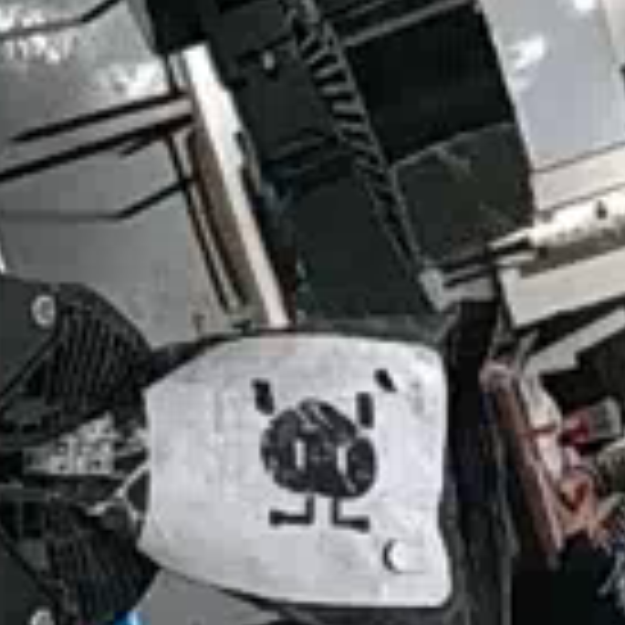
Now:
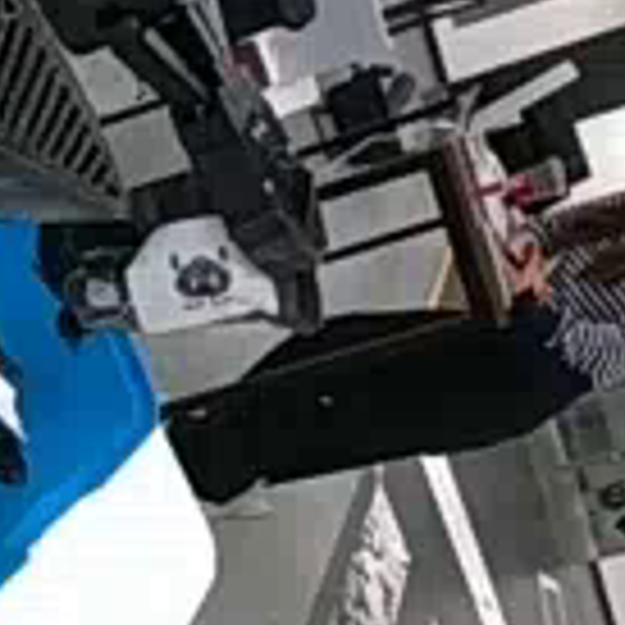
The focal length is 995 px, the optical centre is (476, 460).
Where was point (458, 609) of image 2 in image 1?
out of view
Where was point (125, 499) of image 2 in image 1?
out of view
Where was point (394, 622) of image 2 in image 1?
out of view
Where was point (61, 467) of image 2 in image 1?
out of view
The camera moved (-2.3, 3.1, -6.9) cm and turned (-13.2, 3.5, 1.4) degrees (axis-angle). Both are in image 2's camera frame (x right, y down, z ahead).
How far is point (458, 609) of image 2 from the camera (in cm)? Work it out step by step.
In image 1: out of view, so can't triangulate
Depth by eye ≈ 494.0 cm
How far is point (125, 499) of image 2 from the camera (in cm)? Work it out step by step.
In image 1: out of view, so can't triangulate
Depth by eye ≈ 75.8 cm
